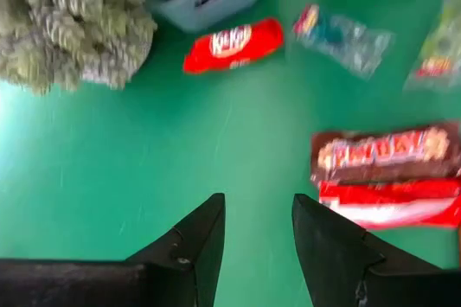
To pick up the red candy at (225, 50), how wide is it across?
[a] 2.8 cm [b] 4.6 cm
[a] 2.8 cm
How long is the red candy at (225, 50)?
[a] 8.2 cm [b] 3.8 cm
[a] 8.2 cm
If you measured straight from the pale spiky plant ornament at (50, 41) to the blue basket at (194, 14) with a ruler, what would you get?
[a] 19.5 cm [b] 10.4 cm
[b] 10.4 cm
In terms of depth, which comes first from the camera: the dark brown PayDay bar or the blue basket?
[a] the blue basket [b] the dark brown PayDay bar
[b] the dark brown PayDay bar
